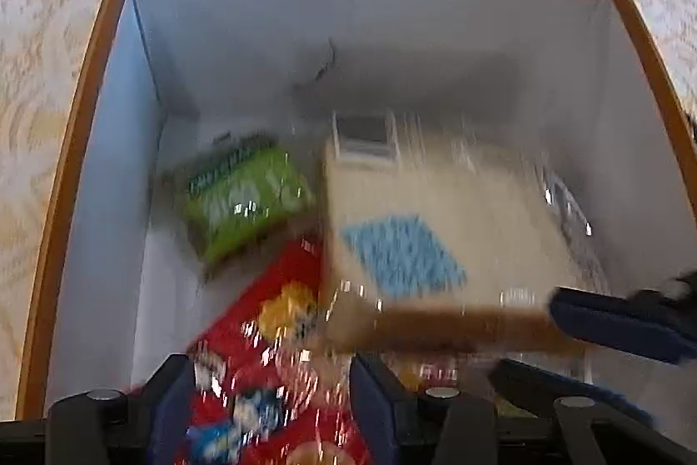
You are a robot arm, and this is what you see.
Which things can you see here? wrapped bread-like item, green packet, red packaging, box, gripper fingers
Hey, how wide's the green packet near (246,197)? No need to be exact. about 5 centimeters
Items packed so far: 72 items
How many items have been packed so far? So far, 72 items have been packed.
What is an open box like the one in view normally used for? It is normally used for holding or storing things.
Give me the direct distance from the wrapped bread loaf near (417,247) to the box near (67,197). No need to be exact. about 12 centimeters
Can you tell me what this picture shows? Dark gripper fingers reach over an open box with pale inner walls that holds a clear-wrapped, bread-like item, a green packet and shiny red packaging.
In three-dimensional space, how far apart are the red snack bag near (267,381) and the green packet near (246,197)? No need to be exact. about 8 centimeters
